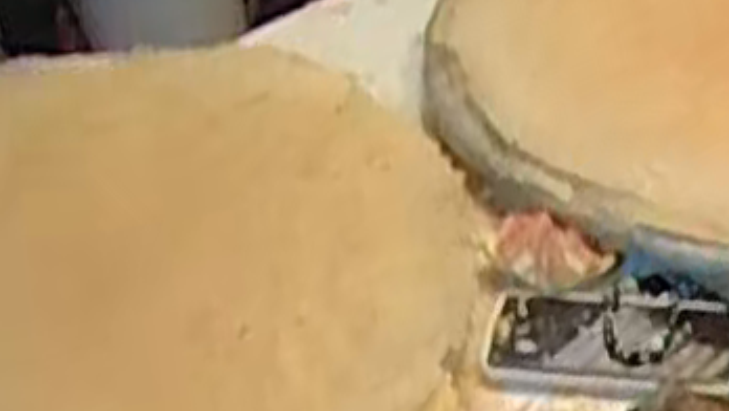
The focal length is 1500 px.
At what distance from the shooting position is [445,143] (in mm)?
1115

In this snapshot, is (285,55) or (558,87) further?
(285,55)

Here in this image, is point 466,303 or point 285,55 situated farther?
point 285,55

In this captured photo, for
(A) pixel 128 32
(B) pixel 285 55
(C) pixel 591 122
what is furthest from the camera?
(A) pixel 128 32

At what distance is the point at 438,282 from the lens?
40.20 inches

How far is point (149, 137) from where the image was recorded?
1.164m

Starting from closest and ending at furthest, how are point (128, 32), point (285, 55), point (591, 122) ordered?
1. point (591, 122)
2. point (285, 55)
3. point (128, 32)

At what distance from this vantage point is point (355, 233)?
1074 mm

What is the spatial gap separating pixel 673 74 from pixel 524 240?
0.185 metres

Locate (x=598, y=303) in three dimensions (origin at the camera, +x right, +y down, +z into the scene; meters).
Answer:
(0.154, 0.065, 0.982)

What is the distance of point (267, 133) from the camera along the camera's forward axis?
1143mm

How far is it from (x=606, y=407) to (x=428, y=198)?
23.1 centimetres

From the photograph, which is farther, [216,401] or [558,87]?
[558,87]

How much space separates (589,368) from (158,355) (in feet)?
0.933

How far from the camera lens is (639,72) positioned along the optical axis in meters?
1.097

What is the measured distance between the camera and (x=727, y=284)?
3.216 ft

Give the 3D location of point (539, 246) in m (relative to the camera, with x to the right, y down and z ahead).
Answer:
(0.119, 0.028, 1.018)

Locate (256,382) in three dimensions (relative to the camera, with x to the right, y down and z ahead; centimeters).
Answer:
(-7.0, 11.6, 100.1)

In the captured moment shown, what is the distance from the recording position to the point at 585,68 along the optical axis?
111.6 cm

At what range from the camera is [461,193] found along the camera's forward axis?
1.072 m

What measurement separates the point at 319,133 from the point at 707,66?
299 millimetres

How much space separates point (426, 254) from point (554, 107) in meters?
0.146

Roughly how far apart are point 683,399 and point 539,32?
1.225 feet
